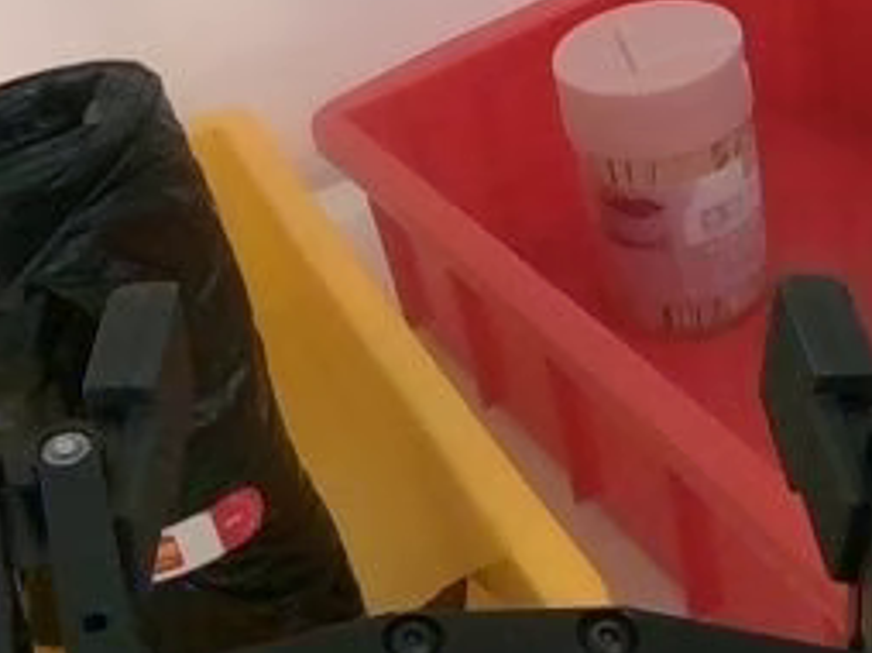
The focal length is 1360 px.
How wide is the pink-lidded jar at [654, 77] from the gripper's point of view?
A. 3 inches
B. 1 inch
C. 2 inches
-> C
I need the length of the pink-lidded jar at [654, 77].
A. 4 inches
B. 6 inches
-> A
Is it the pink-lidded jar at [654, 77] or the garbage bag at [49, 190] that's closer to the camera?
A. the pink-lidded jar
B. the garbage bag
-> B
